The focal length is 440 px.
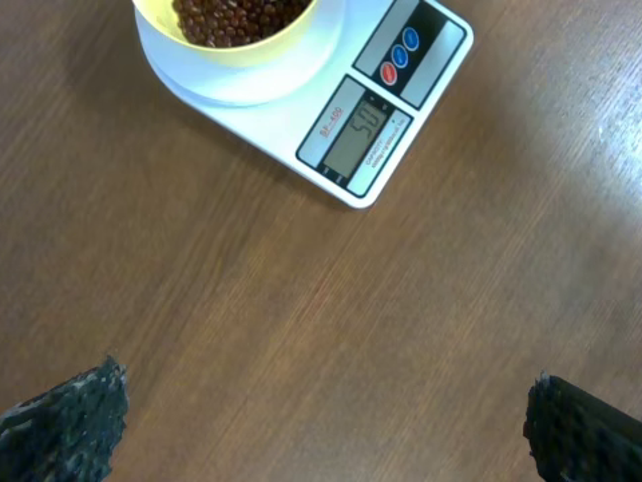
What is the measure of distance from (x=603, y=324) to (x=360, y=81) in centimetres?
23.7

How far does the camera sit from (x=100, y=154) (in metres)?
0.325

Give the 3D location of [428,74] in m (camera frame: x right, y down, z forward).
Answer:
(0.074, -0.115, 0.297)

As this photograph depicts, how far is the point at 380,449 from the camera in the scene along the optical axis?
11.62 inches

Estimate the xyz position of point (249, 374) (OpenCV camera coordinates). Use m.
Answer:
(-0.050, 0.093, 0.305)

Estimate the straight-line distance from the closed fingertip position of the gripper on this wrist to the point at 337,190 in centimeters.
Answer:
21.0

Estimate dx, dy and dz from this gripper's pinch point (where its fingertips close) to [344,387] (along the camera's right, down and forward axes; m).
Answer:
(0.014, 0.067, 0.205)

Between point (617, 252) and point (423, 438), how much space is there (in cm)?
18.7

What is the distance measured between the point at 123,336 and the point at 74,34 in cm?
23.2

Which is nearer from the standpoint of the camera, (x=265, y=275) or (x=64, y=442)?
(x=64, y=442)

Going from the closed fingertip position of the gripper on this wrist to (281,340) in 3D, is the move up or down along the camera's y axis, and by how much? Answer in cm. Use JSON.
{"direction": "down", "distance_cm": 3.6}

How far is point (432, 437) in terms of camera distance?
29.3 cm

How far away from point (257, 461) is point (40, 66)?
333 millimetres

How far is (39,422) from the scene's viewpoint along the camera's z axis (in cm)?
7.0

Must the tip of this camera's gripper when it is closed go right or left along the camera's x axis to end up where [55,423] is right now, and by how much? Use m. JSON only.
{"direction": "left", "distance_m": 0.046}

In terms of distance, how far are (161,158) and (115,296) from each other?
105mm

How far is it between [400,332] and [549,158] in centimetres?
16.3

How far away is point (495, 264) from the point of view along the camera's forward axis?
11.81 inches

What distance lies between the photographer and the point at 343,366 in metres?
0.301

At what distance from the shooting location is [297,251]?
310 mm

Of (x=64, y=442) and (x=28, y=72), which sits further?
(x=28, y=72)

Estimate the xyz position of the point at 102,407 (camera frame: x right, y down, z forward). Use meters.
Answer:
(-0.044, 0.033, 0.087)

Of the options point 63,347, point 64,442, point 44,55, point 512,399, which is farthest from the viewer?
point 44,55

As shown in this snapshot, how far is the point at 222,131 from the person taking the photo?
1.052ft

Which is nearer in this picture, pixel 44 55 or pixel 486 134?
pixel 486 134

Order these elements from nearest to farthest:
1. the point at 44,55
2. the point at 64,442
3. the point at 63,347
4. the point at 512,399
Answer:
the point at 64,442
the point at 512,399
the point at 63,347
the point at 44,55

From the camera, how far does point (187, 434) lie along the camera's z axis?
0.304 metres
